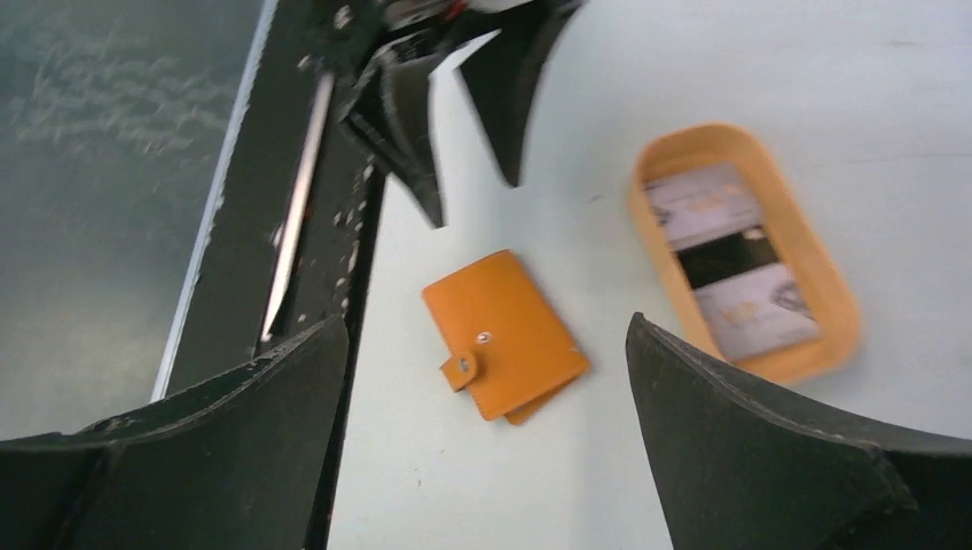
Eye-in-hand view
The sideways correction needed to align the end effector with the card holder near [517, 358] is 0.8 inches to the right.
